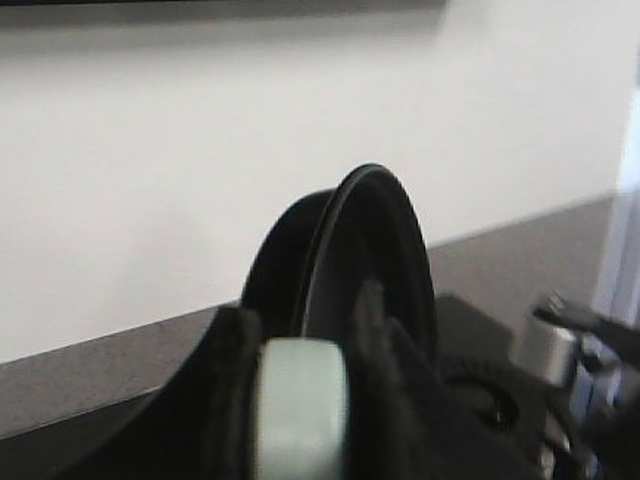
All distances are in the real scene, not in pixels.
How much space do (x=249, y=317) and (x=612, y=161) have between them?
1.040 metres

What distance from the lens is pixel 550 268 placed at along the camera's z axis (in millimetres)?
869

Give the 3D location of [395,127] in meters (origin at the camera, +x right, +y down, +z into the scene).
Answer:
(0.081, -0.121, 0.772)

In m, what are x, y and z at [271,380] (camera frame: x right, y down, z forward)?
(-0.007, 0.020, 0.102)

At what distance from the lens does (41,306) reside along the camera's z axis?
61.8 cm

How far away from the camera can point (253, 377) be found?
10.3 cm

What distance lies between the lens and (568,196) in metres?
1.021

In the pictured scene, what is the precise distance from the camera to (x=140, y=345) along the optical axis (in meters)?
0.663

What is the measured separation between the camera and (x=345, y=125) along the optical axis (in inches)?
28.74

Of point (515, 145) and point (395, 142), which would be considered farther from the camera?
point (515, 145)

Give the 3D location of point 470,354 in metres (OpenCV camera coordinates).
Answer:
(0.141, 0.107, 0.691)

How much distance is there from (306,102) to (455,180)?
257mm

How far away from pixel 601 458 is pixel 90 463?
30.8 cm

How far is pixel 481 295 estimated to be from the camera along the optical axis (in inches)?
31.42

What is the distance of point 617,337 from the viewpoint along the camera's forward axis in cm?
33.3

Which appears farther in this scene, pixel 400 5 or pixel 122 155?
pixel 400 5

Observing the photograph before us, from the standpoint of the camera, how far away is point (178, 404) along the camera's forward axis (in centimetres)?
8.9

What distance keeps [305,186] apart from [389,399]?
645 mm

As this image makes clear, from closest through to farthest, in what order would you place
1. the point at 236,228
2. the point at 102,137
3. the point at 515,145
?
the point at 102,137 → the point at 236,228 → the point at 515,145

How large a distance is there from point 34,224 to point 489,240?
0.565 metres

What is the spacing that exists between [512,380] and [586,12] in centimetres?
51.4

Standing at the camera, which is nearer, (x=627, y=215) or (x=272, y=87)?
(x=272, y=87)

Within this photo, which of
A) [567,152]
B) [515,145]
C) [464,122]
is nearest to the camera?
[464,122]
